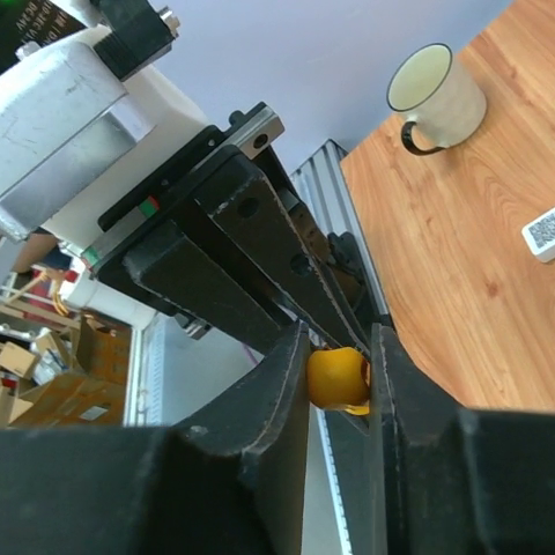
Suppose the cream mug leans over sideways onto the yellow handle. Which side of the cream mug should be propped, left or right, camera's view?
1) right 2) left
2
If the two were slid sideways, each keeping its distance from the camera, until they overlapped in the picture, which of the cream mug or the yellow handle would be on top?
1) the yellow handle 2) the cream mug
1
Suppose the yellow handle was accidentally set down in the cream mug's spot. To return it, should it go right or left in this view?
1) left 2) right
1
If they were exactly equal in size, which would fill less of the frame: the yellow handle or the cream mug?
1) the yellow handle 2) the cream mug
2
